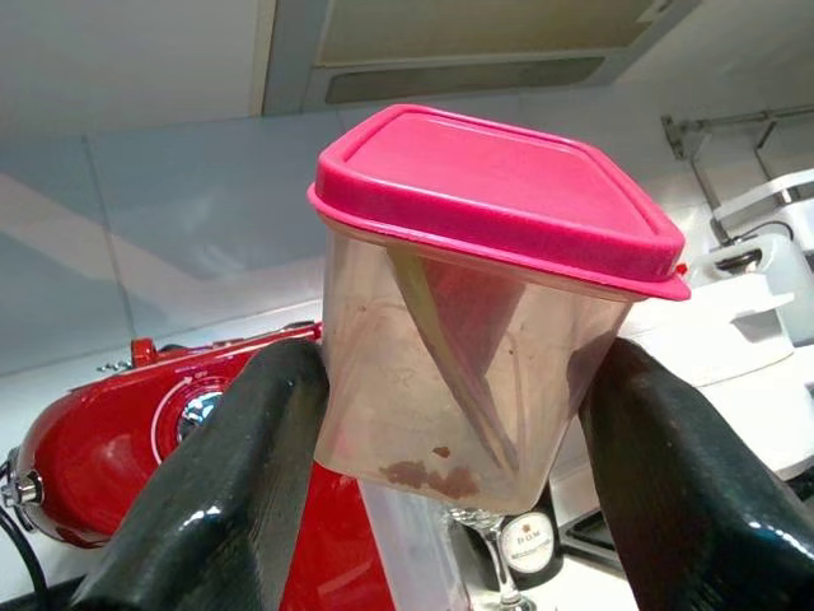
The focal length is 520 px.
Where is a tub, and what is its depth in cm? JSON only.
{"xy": [490, 306], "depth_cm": 8.1}
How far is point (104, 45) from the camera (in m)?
0.425
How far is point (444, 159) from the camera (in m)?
0.091
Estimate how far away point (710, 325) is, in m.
0.445
